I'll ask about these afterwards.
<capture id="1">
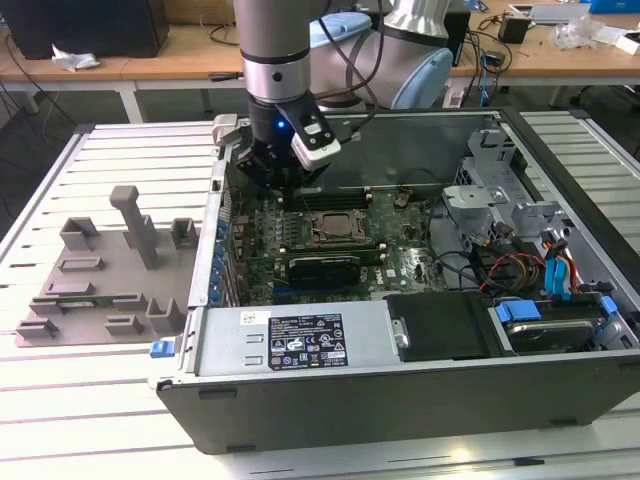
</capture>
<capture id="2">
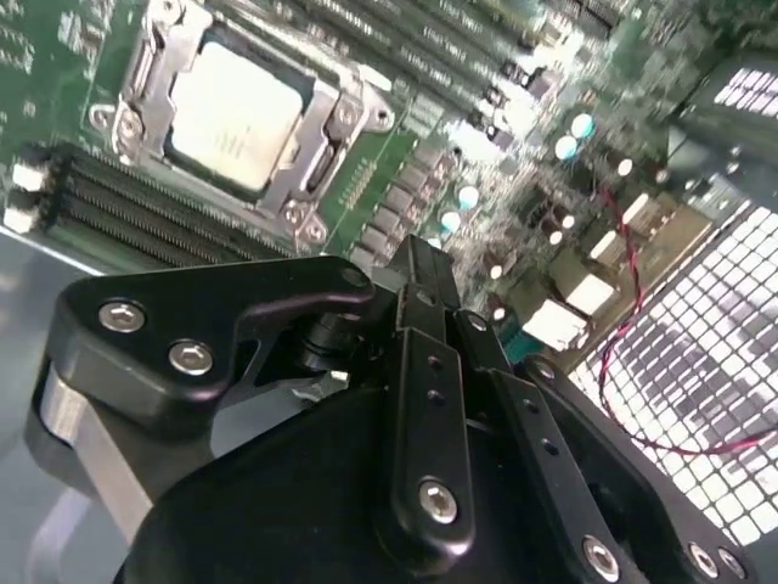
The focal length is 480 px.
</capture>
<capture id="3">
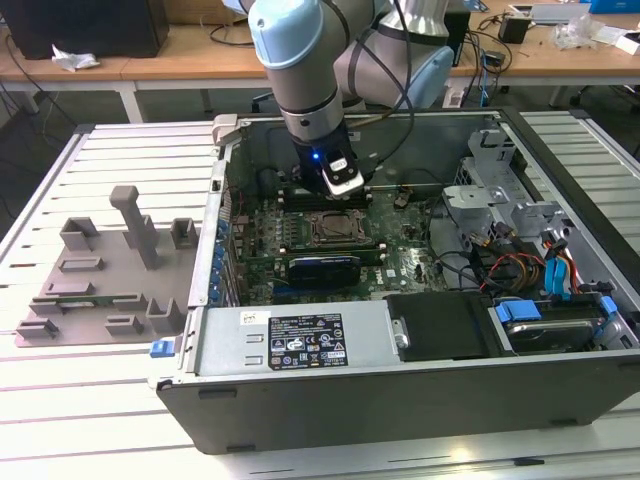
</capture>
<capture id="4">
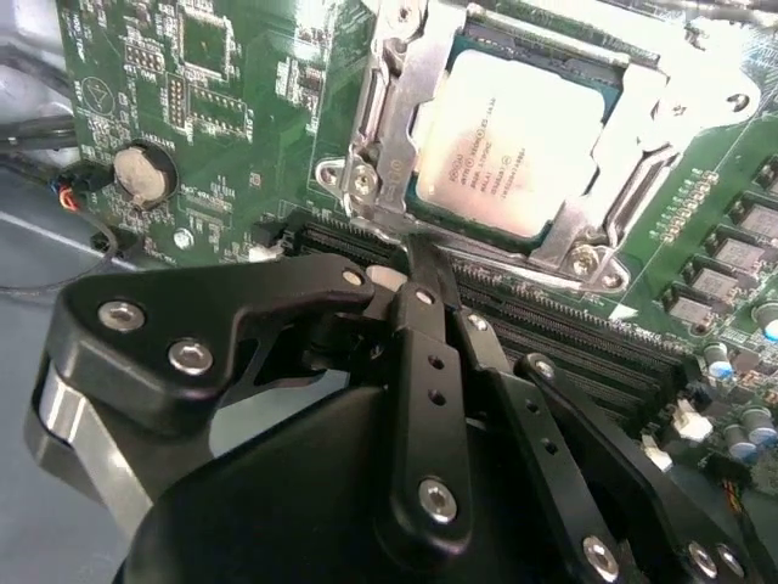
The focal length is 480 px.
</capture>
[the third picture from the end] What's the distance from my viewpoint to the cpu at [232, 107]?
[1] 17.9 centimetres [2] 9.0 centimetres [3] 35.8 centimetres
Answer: 1
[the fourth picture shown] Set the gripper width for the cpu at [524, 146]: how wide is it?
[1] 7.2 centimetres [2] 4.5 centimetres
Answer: 2
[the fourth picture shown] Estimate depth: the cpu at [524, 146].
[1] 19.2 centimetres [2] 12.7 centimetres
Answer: 2
